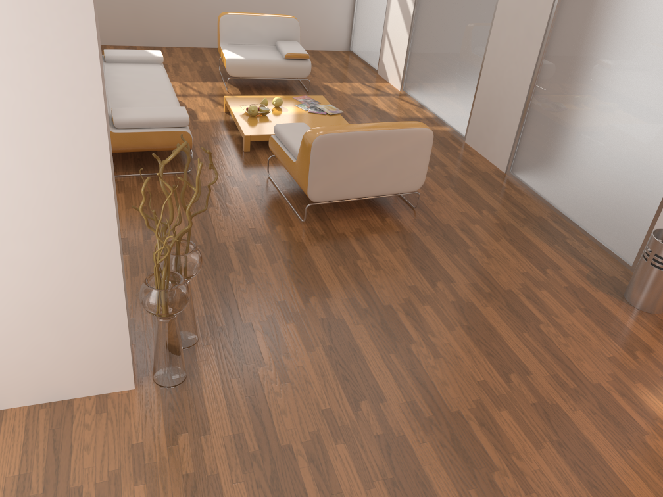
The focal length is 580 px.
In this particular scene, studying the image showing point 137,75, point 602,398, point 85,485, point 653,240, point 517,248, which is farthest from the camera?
point 137,75

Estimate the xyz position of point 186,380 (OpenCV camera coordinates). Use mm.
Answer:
(-661, 601, 2657)

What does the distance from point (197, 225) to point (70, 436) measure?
1747mm

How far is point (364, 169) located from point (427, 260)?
74cm

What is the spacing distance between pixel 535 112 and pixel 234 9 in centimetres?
449

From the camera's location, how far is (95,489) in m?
2.15

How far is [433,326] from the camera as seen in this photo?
3.17 metres

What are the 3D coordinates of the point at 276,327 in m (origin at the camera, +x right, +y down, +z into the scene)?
(-0.29, 0.41, 3.04)

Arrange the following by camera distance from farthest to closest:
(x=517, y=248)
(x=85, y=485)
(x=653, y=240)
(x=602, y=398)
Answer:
(x=517, y=248)
(x=653, y=240)
(x=602, y=398)
(x=85, y=485)

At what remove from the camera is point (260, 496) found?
86.6 inches

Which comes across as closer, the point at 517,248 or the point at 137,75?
the point at 517,248

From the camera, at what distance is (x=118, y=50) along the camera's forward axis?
5576 millimetres

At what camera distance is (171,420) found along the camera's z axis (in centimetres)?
246

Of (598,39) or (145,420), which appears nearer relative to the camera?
(145,420)

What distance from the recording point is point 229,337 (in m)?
2.93

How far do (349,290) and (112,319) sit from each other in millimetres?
1427

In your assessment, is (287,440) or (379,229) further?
(379,229)

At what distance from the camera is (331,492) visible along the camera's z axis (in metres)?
2.24

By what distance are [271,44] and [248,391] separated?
4.93 m

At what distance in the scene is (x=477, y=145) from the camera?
5.43 m

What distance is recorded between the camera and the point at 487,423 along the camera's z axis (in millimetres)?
2623

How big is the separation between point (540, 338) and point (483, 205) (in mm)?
1554

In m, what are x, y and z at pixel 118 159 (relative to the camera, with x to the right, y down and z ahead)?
(-1.66, -0.69, 4.54)
